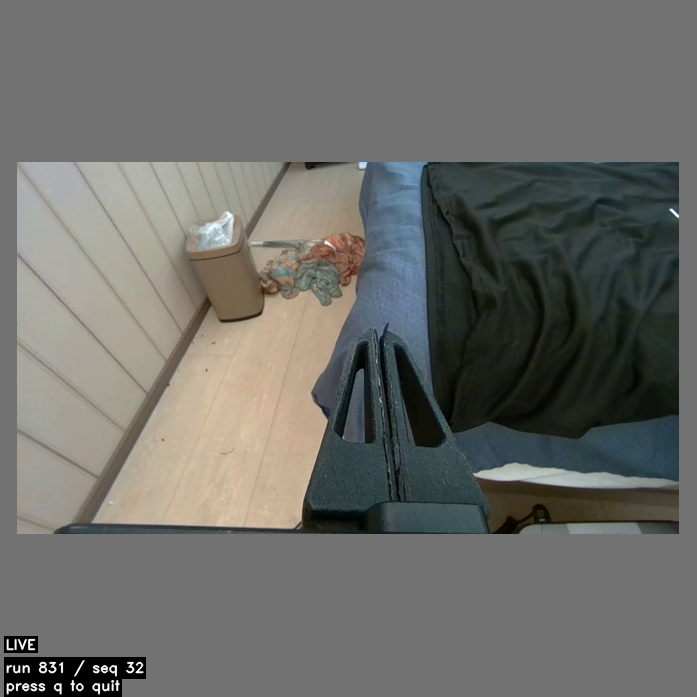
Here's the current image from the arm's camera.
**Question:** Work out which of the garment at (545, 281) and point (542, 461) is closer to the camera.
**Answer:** the garment at (545, 281)

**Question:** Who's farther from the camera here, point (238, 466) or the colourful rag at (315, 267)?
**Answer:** the colourful rag at (315, 267)

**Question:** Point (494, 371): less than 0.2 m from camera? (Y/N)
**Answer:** N

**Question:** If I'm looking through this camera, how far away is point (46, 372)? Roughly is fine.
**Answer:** 0.79 m

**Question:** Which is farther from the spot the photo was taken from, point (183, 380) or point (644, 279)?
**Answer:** point (183, 380)

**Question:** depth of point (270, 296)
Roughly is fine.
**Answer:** 1.40 m

